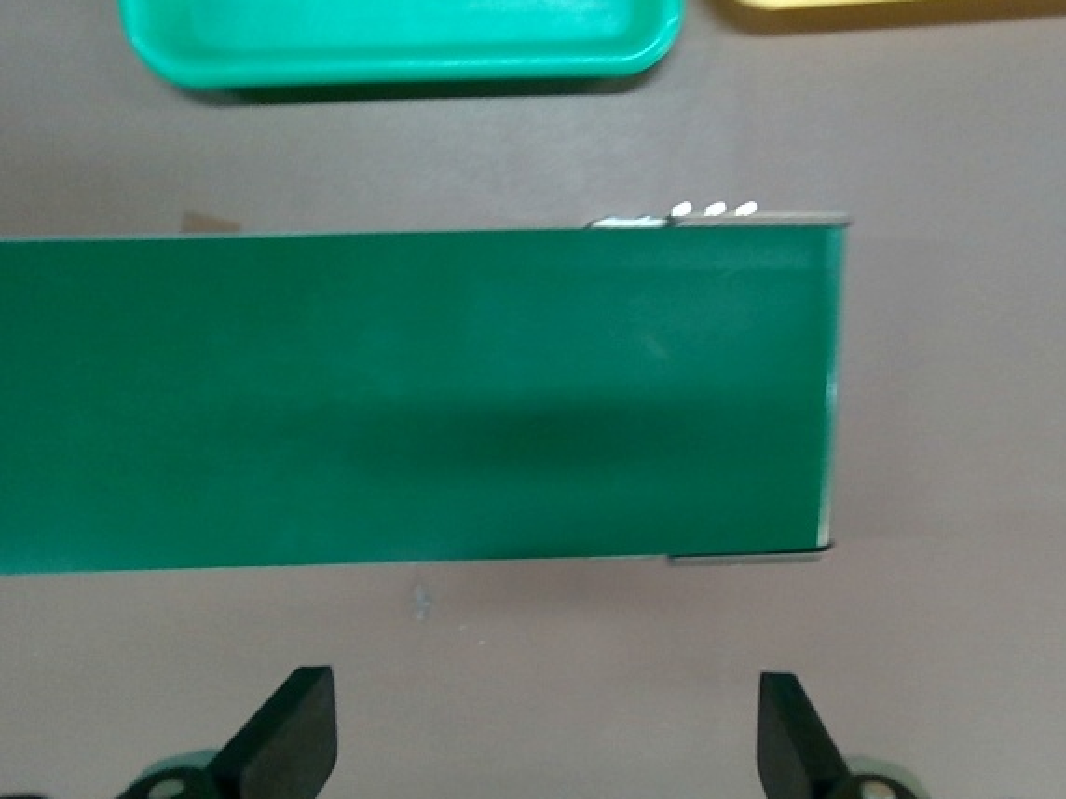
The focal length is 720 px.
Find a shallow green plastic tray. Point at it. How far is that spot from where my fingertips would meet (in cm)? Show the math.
Where the fingertips would meet: pixel (553, 690), depth ≈ 16.4 cm
Shallow green plastic tray: pixel (205, 32), depth ≈ 34.5 cm
Ahead = object depth − fingertip depth = 34.5 − 16.4 = 18.1 cm
Right of the fingertips ≈ -18.0 cm
Down from the fingertips ≈ -25.1 cm
Distance = √(ahead² + right² + down²) = √(18.1² + (-18.0)² + (-25.1)²) = 35.8 cm
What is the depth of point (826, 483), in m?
0.340
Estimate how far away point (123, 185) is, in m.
0.361
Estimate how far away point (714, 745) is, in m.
0.445
